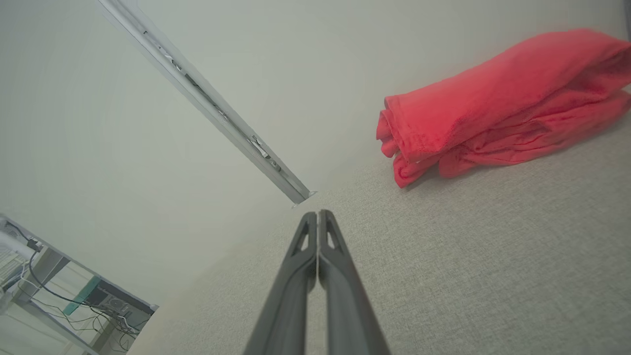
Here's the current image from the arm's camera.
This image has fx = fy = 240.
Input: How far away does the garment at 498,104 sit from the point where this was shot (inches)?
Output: 8.1 inches
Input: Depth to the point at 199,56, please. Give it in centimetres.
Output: 63.5 centimetres
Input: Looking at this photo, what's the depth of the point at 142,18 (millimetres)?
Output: 585 millimetres
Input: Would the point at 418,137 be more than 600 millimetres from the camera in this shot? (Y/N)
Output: N
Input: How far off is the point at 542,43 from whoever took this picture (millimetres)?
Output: 206 millimetres
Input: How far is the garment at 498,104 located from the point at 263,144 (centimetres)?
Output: 63.4 centimetres
